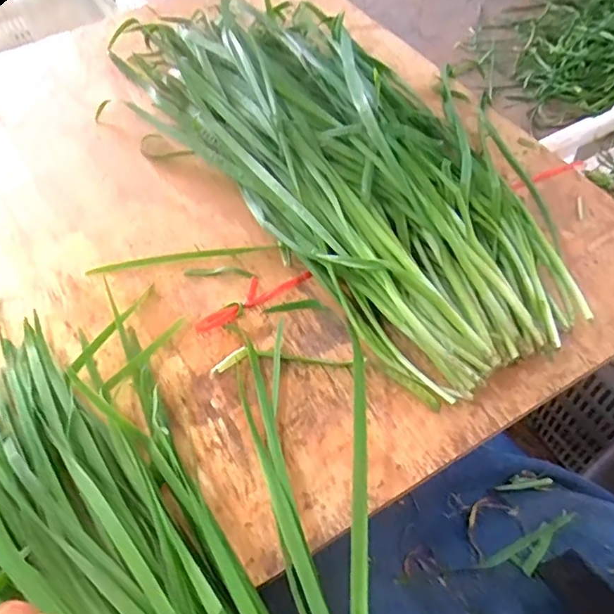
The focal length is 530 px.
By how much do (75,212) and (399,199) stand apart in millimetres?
264

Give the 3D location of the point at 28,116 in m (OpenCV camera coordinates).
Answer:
(-0.266, -0.182, 0.528)

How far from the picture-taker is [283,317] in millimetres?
366

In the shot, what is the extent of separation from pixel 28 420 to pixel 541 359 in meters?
0.312

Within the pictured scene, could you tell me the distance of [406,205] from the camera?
1.149 ft

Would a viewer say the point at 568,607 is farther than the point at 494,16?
No

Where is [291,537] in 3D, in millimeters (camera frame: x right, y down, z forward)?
(-8, 117, 267)

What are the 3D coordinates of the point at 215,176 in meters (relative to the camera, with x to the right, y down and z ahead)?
(-0.076, -0.108, 0.454)

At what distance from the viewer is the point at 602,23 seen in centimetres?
141.7

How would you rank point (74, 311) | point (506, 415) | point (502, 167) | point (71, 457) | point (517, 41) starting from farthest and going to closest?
point (517, 41), point (502, 167), point (74, 311), point (506, 415), point (71, 457)

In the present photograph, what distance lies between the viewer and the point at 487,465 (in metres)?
0.436

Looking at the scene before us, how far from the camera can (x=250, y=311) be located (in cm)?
37.2

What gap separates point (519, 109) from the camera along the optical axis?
1320mm

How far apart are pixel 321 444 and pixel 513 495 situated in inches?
8.37

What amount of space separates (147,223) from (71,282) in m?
0.073

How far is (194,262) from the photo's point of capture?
40.2cm

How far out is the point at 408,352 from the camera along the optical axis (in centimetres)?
34.1

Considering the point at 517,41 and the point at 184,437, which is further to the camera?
the point at 517,41

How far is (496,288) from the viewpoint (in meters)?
0.319

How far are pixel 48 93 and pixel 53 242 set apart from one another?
0.692ft

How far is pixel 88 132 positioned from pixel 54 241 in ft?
0.440

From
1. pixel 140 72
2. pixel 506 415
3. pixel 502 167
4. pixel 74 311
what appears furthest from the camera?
pixel 140 72

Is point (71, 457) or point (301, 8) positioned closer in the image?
point (71, 457)
